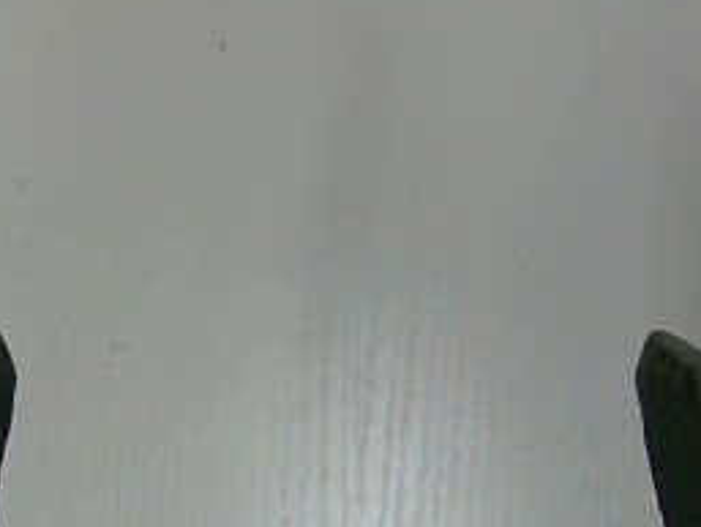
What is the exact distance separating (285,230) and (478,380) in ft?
0.250

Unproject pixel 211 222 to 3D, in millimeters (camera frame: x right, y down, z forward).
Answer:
(-44, -13, 341)

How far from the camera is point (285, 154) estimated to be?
334mm

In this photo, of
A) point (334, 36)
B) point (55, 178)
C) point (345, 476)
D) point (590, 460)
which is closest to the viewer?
point (590, 460)

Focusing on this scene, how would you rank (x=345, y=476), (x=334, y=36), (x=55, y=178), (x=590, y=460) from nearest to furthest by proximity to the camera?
1. (x=590, y=460)
2. (x=345, y=476)
3. (x=334, y=36)
4. (x=55, y=178)

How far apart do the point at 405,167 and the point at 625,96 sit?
6.7cm

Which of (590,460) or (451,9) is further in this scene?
(451,9)

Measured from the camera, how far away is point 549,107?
0.305 m

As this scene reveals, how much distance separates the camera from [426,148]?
0.317m

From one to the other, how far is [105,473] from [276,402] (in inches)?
2.54

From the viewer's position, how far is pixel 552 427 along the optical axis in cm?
29.3

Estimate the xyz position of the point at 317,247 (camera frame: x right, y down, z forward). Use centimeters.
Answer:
(-1.0, -0.5, 32.6)

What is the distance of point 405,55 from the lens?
1.061 ft

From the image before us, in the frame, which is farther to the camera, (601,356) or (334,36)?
(334,36)

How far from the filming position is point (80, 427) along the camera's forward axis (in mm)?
348

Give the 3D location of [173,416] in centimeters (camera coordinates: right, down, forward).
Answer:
(-5.6, 4.8, 33.6)

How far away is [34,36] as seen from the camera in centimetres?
37.8

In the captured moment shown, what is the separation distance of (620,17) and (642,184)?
1.92 inches

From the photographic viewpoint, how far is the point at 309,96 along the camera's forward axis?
0.334 metres

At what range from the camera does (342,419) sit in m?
0.316

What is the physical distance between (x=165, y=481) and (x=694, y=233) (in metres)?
0.174

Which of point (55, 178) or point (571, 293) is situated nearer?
point (571, 293)

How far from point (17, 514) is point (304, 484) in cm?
10.4
